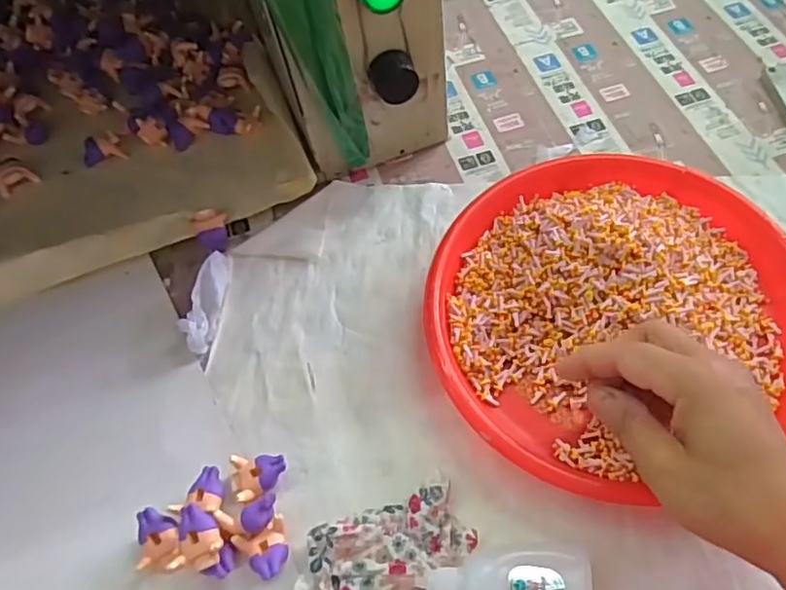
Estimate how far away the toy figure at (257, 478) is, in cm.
33.5
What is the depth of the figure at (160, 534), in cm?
32.0
